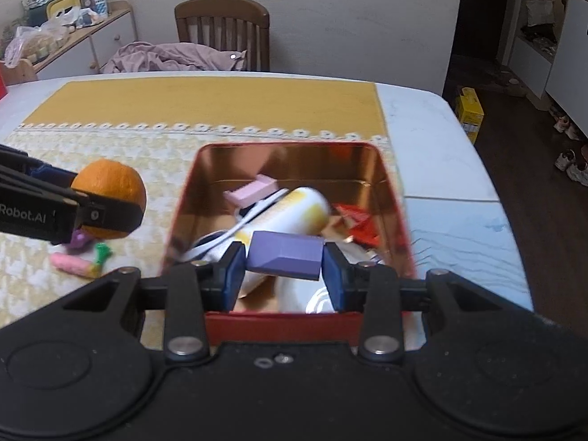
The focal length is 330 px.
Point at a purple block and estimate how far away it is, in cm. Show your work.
Pixel: (275, 253)
Endpoints: (282, 275), (287, 234)
Size in the image = √((287 − 282)² + (275 − 234)²) = 41 px
Real size ≈ 1.9 cm
Distance = focal length × real size / size in the image = 330 × 1.9 / 41 = 15.3 cm
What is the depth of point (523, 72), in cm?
215.9
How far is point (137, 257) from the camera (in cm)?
30.3
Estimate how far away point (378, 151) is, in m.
0.319
